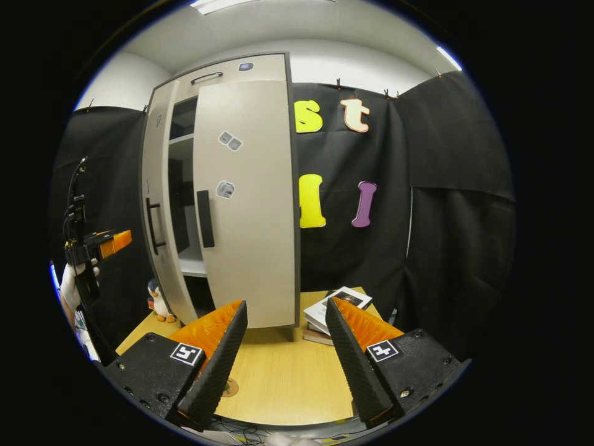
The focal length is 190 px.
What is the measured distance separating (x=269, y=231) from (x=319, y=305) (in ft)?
1.32

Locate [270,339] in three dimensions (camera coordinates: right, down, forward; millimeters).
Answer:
(-89, 485, 555)

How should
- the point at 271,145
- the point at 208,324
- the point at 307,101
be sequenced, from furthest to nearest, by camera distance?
the point at 307,101
the point at 271,145
the point at 208,324

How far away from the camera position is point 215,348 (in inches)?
2.75

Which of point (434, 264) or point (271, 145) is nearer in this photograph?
point (271, 145)

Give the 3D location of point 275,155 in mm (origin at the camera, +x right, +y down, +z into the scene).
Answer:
(-47, -177, 404)

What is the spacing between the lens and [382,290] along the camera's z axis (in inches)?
44.10

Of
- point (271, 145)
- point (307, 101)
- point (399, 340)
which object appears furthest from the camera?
point (307, 101)

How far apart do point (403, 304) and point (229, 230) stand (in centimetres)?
125.4

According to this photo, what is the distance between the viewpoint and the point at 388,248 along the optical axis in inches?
42.03

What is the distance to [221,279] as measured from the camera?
451 mm

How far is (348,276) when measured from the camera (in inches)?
43.47

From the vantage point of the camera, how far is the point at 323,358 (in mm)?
449

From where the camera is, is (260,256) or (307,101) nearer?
(260,256)

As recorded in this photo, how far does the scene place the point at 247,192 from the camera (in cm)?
41.4

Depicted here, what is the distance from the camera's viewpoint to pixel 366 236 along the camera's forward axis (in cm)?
105.5

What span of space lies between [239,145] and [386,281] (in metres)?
1.22

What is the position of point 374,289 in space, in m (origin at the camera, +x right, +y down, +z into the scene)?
(0.540, 0.499, 1.123)

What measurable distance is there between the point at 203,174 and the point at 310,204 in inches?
26.48

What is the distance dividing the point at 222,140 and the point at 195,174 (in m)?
0.12

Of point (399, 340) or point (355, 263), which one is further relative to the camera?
point (355, 263)

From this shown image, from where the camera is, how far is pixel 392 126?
931 millimetres

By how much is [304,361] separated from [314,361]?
0.108 feet
